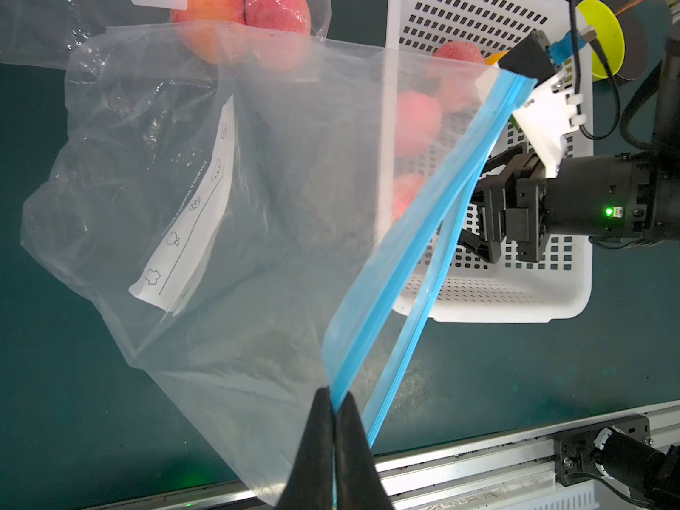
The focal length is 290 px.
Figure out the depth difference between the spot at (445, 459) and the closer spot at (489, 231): 16.0 centimetres
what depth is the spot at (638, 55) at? 50.1 centimetres
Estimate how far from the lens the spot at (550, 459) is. 44.6 centimetres
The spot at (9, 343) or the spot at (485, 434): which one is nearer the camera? The spot at (9, 343)
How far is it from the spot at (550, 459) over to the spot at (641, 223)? 42.8 centimetres
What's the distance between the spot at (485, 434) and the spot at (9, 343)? 55.9 centimetres
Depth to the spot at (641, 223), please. 18.1 centimetres
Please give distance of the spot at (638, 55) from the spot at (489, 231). 57.9 centimetres
